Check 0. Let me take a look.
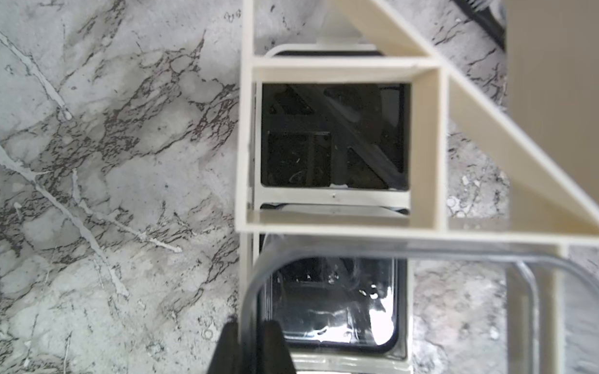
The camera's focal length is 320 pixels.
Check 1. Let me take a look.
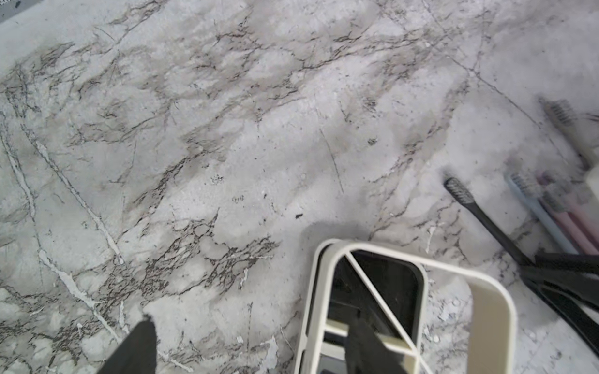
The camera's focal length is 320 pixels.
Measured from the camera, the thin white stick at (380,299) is 10 inches away.
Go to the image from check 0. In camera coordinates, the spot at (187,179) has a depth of 7 inches.
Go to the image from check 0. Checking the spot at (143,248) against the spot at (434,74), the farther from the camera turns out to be the spot at (143,248).
